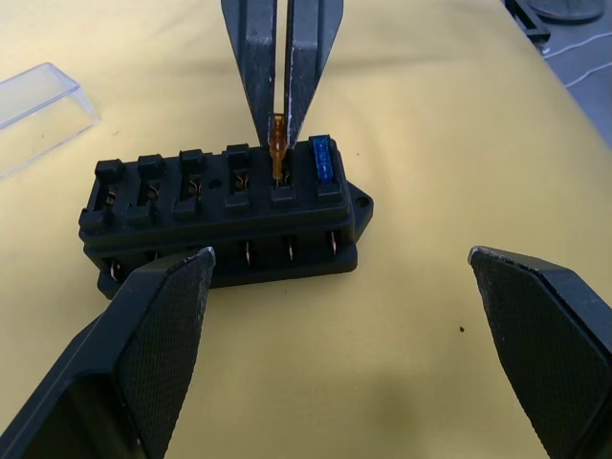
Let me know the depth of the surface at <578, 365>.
6.2 cm
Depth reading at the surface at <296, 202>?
12.0 cm
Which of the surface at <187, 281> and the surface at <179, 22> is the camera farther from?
The surface at <179, 22>
